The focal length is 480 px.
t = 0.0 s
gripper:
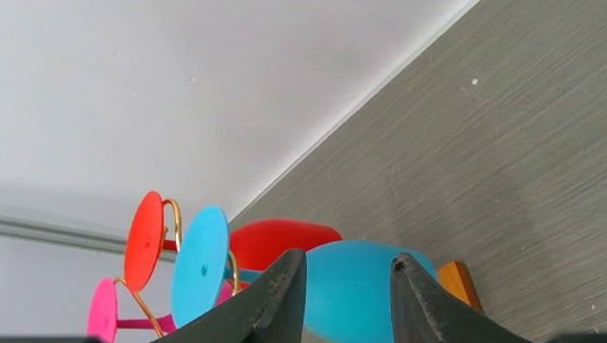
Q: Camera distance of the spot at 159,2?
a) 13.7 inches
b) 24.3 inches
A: b
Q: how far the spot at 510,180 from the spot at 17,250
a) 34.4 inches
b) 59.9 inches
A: a
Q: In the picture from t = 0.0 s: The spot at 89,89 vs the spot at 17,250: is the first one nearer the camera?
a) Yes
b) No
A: a
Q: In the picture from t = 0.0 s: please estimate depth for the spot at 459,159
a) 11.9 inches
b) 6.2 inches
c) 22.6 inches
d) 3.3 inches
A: c
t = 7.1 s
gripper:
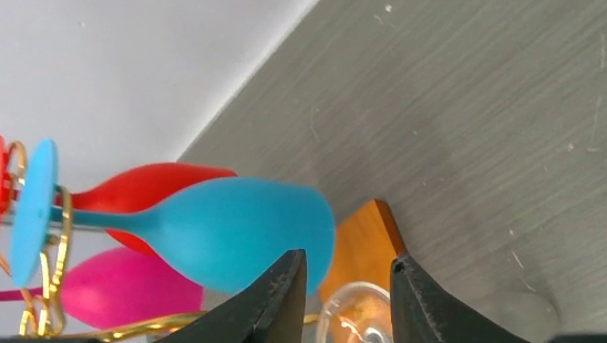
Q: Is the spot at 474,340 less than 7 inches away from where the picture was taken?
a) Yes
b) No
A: a
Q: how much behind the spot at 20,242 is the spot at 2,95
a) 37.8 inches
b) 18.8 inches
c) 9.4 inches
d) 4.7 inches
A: b
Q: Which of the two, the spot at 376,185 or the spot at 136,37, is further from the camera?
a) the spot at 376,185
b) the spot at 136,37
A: b
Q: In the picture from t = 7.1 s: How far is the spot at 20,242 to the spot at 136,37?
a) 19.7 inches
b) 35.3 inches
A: a
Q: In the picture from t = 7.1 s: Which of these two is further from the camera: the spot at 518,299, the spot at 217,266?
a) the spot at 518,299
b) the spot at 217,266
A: a
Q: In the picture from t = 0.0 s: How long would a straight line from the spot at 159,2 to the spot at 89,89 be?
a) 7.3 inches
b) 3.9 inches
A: a
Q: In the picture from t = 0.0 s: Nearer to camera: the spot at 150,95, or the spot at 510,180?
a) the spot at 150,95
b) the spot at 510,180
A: b
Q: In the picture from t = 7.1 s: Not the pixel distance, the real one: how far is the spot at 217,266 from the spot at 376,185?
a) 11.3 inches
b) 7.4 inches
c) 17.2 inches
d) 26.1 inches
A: a
